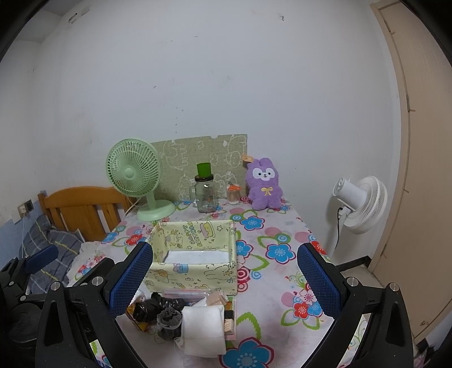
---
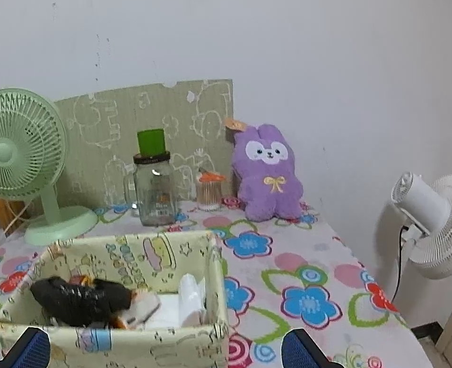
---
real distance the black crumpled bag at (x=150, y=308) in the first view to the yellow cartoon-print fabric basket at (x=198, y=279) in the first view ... 106 mm
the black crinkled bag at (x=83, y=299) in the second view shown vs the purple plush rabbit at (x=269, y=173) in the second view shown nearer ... The black crinkled bag
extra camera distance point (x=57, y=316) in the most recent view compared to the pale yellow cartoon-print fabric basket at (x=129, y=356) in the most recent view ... 43 mm
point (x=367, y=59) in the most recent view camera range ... 665 mm
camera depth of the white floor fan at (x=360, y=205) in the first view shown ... 611 mm
